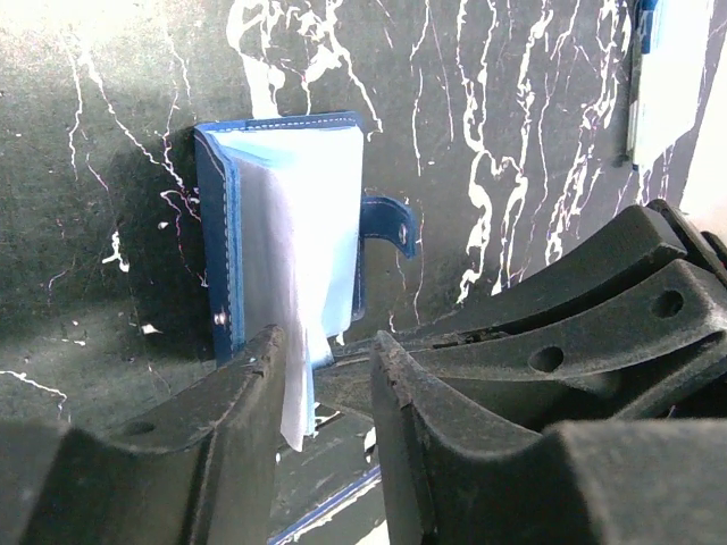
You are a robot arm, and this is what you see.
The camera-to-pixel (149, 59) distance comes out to 0.161 m.
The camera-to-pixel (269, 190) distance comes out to 0.150 m.
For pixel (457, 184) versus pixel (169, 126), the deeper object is pixel (457, 184).
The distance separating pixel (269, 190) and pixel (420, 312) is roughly 0.181 m.
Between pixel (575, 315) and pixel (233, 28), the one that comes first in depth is pixel (575, 315).
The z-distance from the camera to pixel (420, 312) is 0.311 m.
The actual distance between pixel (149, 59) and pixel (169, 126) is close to 0.023 m.
